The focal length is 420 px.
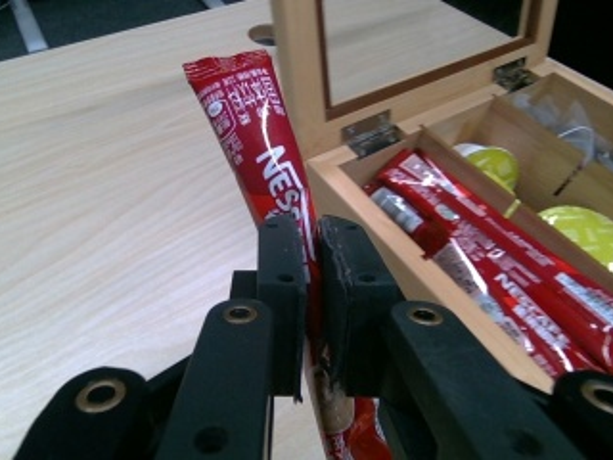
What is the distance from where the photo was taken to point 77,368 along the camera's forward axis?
22.2 centimetres

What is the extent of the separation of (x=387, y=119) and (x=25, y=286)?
0.815ft

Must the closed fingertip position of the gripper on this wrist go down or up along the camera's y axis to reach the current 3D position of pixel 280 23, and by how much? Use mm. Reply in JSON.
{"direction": "up", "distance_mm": 105}

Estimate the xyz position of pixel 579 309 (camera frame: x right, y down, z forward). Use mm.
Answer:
(122, 36, 197)

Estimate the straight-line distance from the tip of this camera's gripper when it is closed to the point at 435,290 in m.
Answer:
0.09

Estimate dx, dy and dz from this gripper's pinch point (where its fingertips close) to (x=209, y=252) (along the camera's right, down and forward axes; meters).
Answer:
(-0.066, 0.007, 0.163)

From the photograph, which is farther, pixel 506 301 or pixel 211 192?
pixel 211 192

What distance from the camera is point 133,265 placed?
0.866 feet

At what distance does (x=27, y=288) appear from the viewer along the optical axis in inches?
9.72

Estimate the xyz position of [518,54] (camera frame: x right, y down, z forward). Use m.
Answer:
(0.150, -0.125, 0.308)

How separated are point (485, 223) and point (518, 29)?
0.18 metres

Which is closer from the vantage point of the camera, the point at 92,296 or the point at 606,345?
the point at 606,345

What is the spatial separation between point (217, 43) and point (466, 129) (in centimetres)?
29.0

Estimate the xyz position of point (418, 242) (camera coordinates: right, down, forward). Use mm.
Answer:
(61, 7, 234)

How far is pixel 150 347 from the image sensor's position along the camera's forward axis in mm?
233

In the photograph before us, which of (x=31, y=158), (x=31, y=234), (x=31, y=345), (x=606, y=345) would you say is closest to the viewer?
(x=606, y=345)

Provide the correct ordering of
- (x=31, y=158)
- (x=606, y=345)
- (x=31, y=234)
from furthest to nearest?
(x=31, y=158) → (x=31, y=234) → (x=606, y=345)

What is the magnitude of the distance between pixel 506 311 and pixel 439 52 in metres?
0.38

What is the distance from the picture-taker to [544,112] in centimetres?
31.3

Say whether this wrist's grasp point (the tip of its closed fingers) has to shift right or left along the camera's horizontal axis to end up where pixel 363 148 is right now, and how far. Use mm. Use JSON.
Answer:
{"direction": "right", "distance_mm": 32}

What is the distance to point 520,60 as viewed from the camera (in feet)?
1.02

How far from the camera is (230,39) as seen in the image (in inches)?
17.95

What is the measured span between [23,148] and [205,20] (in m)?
0.27

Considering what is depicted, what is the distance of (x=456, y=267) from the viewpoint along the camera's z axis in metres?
0.19

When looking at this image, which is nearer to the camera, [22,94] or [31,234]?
[31,234]

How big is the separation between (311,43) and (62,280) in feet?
0.68

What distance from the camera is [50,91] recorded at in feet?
1.21
